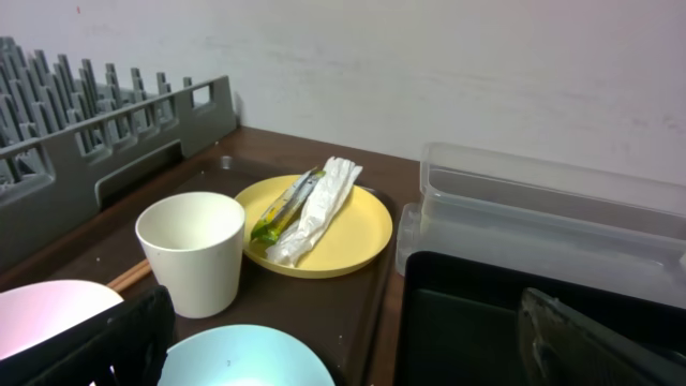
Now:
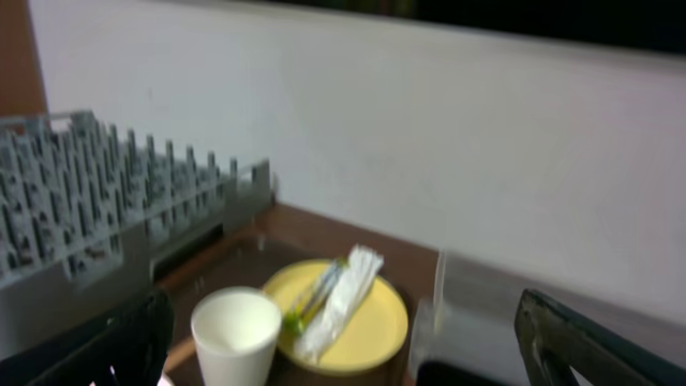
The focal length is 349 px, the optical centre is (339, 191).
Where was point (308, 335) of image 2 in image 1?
[282, 241]
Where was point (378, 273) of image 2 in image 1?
[358, 182]
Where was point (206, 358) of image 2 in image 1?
[157, 258]
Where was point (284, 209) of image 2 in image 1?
[251, 132]
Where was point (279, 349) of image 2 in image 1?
[249, 255]
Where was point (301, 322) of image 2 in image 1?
[274, 230]
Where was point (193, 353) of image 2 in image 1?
[148, 270]
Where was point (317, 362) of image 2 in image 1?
[295, 266]
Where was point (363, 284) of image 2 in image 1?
[342, 191]
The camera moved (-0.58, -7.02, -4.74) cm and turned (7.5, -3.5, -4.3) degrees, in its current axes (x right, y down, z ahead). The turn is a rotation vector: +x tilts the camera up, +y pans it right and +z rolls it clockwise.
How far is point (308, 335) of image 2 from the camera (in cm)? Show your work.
Match in image 1: (282, 241)
Lens distortion: small
Corrected for the turn = (282, 241) rotated by (-7.5, 3.5, 4.3) degrees = (297, 284)
Shift in y = 284 - 335 = -51 px
Pixels from centre = 284 - 191 = 93 px
Depth = (focal length * move down - pixels from centre * move ahead) / shift = (349 * (-7.02) - 93 * (-4.74)) / (-51) = (-2449.98 - (-440.82)) / (-51) = -2009.16 / (-51) = 39.4 cm
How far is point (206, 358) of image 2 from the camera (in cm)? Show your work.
Match in image 1: (157, 258)
Lens distortion: small
Corrected for the turn = (157, 258) rotated by (-7.5, 3.5, 4.3) degrees = (172, 291)
Shift in y = 291 - 358 = -67 px
Pixels from centre = 291 - 191 = 100 px
Depth = (focal length * move down - pixels from centre * move ahead) / shift = (349 * (-7.02) - 100 * (-4.74)) / (-67) = (-2449.98 - (-474)) / (-67) = -1975.98 / (-67) = 29.5 cm
